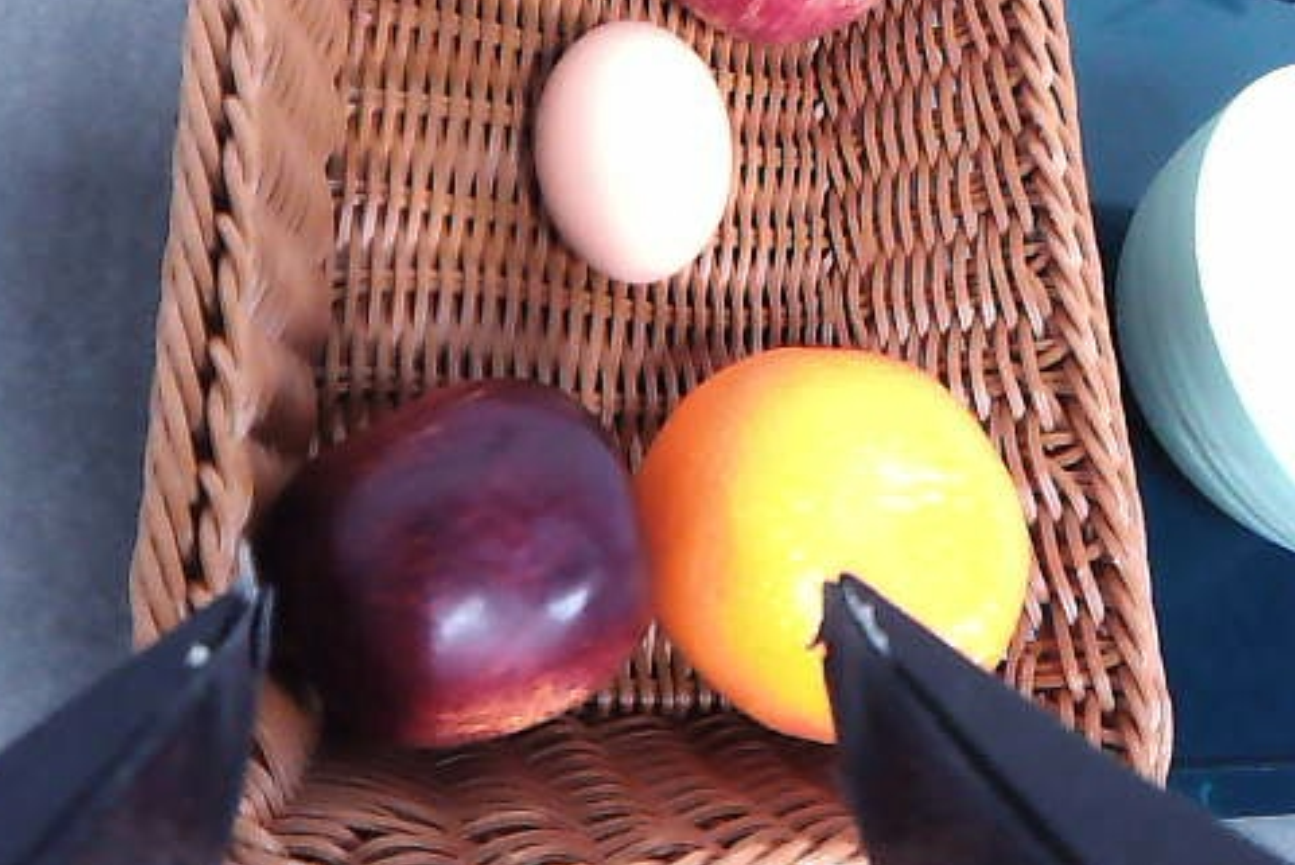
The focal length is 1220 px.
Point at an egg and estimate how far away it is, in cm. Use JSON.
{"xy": [634, 133], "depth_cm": 25.9}
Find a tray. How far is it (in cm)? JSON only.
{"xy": [1183, 14], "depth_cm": 40.4}
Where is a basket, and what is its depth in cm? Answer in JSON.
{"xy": [364, 257], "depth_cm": 26.8}
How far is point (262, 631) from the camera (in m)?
0.122
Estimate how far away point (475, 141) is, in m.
0.284
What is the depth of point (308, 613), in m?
0.201
